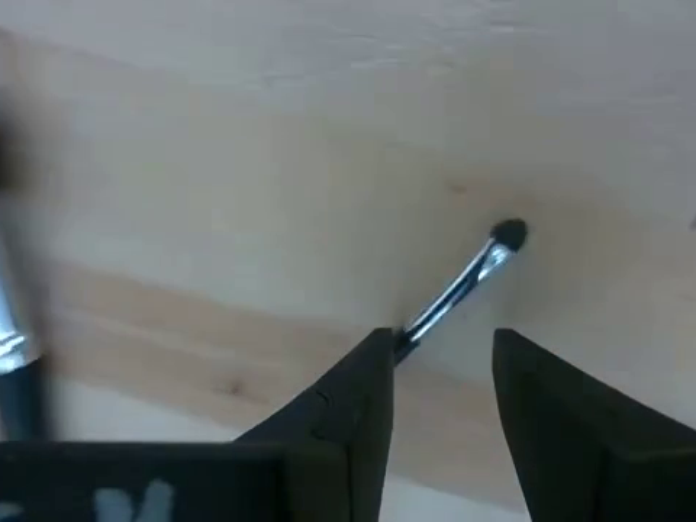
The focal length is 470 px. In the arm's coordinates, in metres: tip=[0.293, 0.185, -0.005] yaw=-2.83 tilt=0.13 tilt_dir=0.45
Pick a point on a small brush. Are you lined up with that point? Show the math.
Small brush: at (477, 276)
Going straight down, the gripper lands at: (445, 331)
Offset right in the image ≈ 0.007 m
Offset up in the image ≈ 0.016 m
Image right, in the arm's axes = (cos(yaw), sin(yaw)) = (cos(-2.83), sin(-2.83)) = (-0.952, -0.307)
Image up, in the arm's axes = (-sin(yaw), cos(yaw)) = (0.307, -0.952)
Move = offset right × image right + offset up × image up = 0.007 × (-0.952, -0.307) + 0.016 × (0.307, -0.952) = (-0.002, -0.017) m
New position = tip + move = (0.293, 0.185) + (-0.002, -0.017) = (0.291, 0.168) m
Length of the move = √((-0.002)² + (-0.017)²) = 0.017 m
Lined up (within 0.02 m)? 0.017 < 0.02, so yes
